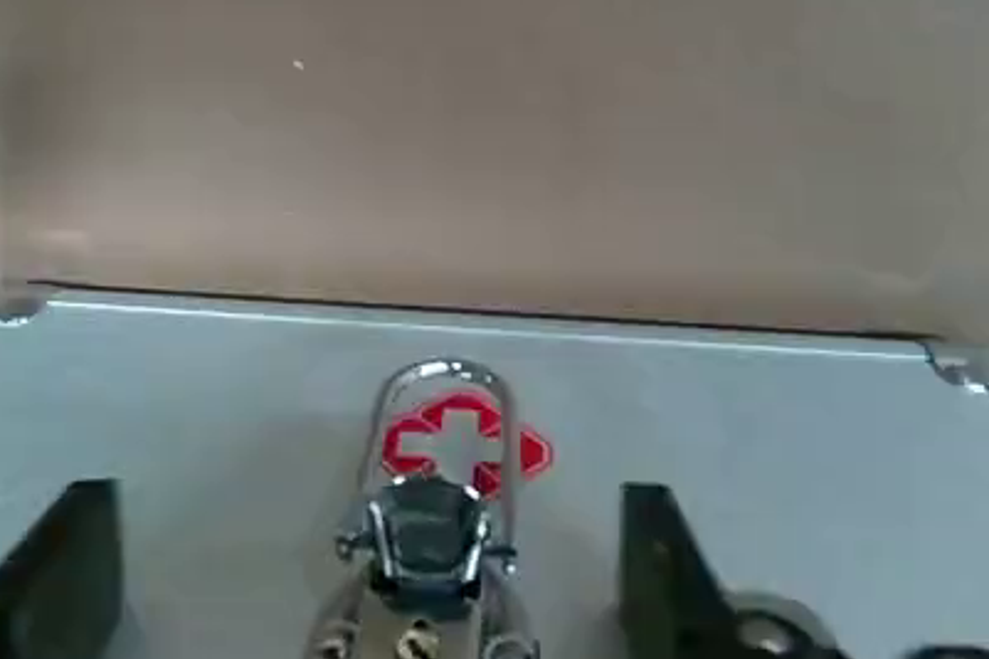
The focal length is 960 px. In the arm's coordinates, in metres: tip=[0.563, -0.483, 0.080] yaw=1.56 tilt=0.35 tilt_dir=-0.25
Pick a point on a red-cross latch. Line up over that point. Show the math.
Red-cross latch: pixel (435, 514)
Where the gripper would land: (375, 509)
Error right in the picture ≈ 0.011 m
Error up in the picture ≈ 0.013 m
Picture right, in the arm's axes = (cos(yaw), sin(yaw)) = (cos(1.56), sin(1.56)) = (0.011, 1.000)
Picture up, in the arm's axes = (-sin(yaw), cos(yaw)) = (-1.000, 0.011)
Move = error right * picture right + error up * picture up = 0.011 * (0.011, 1.000) + 0.013 * (-1.000, 0.011) = (-0.013, 0.011) m
Goal = tip + move = (0.563, -0.483) + (-0.013, 0.011) = (0.550, -0.472) m
Length of the move = sqrt((-0.013)^2 + 0.011^2) = 0.017 m
Lined up to begin with (within 0.02 m)? 0.017 < 0.02, so yes
